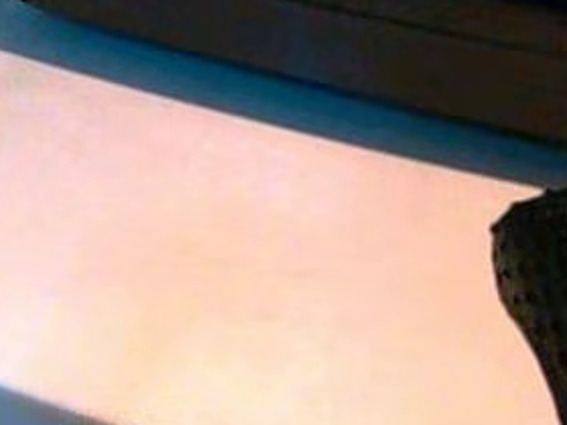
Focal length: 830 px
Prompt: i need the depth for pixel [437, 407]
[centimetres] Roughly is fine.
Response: Roughly 18 centimetres from the viewpoint.

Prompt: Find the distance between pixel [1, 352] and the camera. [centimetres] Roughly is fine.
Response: Estimated at 17 centimetres.

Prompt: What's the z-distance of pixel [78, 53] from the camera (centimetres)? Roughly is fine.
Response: 28 centimetres or so.

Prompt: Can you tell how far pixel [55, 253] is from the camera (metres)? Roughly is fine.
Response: Close to 0.20 metres.

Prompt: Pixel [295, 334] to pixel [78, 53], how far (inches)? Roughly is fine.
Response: approx 6 inches

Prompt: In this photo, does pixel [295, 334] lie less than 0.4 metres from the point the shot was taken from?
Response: Yes

